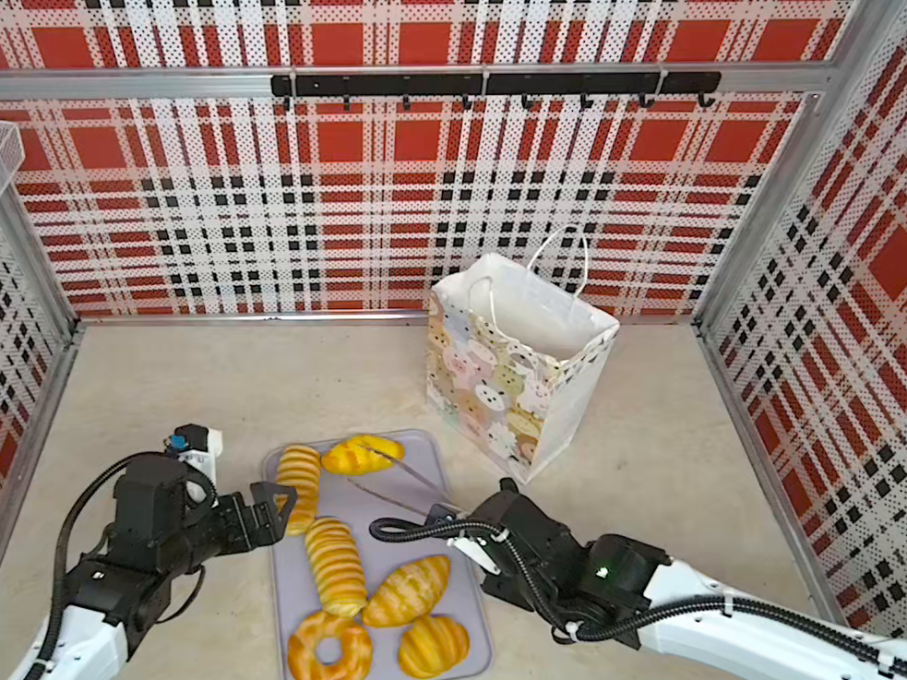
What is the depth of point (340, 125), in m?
0.985
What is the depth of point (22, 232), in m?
1.086
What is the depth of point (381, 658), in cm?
85.3
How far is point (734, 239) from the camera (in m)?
1.134
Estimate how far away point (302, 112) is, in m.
0.972
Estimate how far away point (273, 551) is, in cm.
93.5
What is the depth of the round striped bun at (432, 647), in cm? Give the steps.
Actual span ≈ 8.6 cm
Opposite edges: (407, 672), (457, 622)
Span in the image = √((457 - 407)² + (672 - 622)²) = 71 px
Focal length ≈ 680 px
Depth = focal length × actual span / span in the image = 680 × 8.6 / 71 = 82.4 cm
